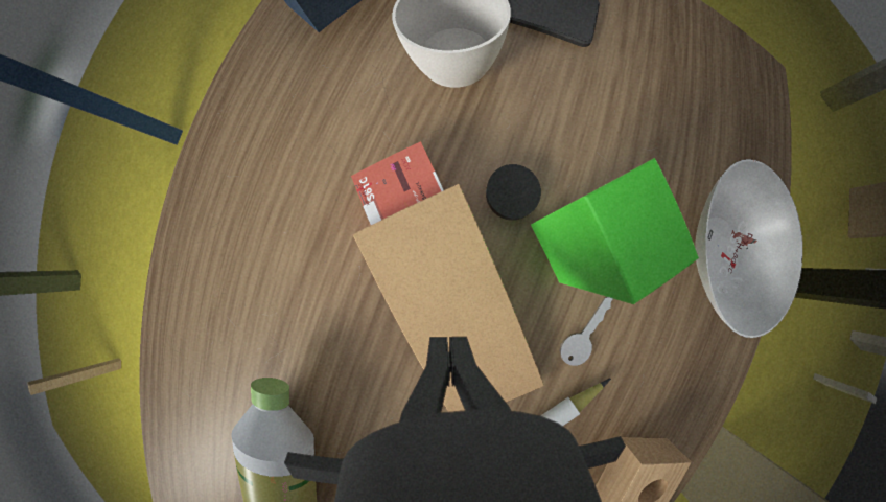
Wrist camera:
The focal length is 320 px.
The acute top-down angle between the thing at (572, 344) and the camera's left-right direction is 64 degrees.
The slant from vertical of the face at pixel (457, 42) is 90 degrees.
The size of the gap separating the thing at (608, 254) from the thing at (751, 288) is 2.0 inches.
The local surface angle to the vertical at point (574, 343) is 90 degrees.
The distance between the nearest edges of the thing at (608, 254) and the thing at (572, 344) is 1.1 inches.
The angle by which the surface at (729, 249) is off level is 0 degrees.
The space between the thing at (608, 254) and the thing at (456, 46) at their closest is 4.1 inches.
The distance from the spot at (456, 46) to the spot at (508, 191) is 5.0 inches.
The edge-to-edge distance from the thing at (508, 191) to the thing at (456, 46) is 2.7 inches.
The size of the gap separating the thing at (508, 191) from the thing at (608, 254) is 0.3 inches.
